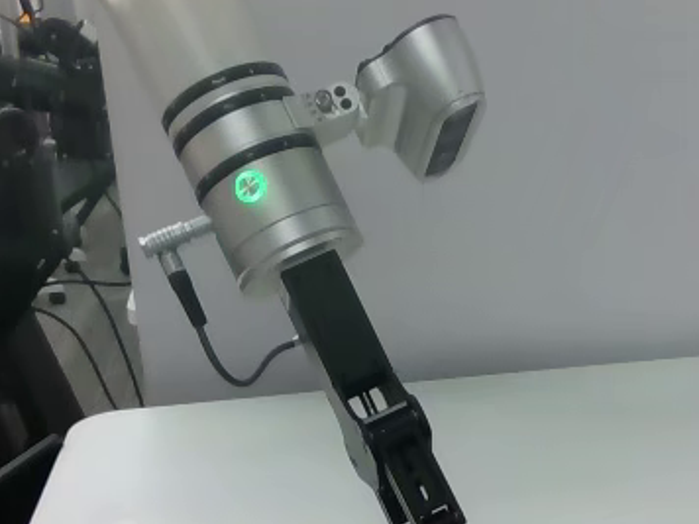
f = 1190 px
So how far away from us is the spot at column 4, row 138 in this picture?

Its depth is about 1434 mm.

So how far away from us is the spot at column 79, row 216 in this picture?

Its depth is about 1833 mm.

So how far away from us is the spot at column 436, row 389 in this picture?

Its depth is about 769 mm.

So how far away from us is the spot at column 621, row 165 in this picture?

Its depth is about 790 mm.

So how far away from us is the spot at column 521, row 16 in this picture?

Its depth is about 757 mm.

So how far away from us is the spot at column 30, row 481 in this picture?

Its depth is about 698 mm.

